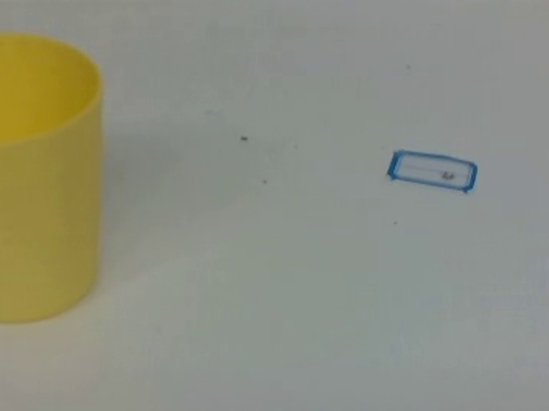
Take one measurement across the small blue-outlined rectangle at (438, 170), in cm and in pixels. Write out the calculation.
Real size: about 3.8 cm
Endpoints: (390, 162), (475, 177)
Size in the image = sqrt((475 - 390)^2 + (177 - 162)^2) = 86 px
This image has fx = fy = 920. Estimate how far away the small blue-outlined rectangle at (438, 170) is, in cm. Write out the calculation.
Depth = focal length * real size / size in the image = 920 * 3.8 / 86 = 40.7 cm
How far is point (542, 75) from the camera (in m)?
0.479
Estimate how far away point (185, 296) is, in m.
0.350
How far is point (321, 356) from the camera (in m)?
0.327
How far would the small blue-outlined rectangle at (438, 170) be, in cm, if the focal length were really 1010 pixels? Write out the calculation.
Depth = focal length * real size / size in the image = 1010 * 3.8 / 86 = 44.6 cm
